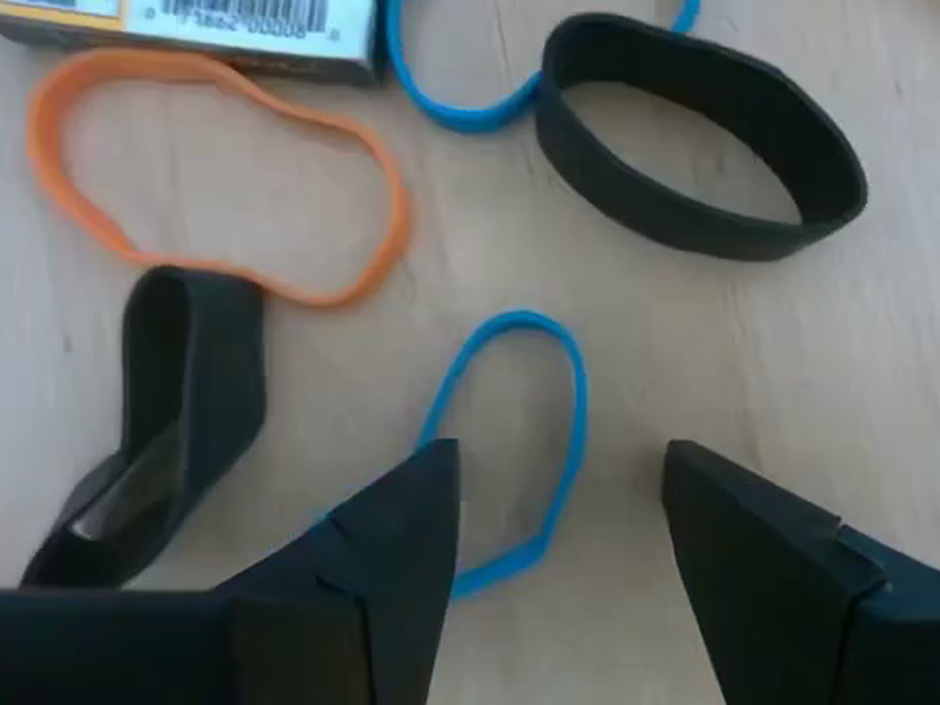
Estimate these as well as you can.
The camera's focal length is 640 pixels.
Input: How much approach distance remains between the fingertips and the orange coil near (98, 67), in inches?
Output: 1.2 in
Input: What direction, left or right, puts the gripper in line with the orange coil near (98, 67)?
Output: left
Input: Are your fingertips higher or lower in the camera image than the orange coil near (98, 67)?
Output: lower
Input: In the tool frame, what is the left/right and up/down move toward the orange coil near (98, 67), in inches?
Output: 3.3 in left; 2.6 in up
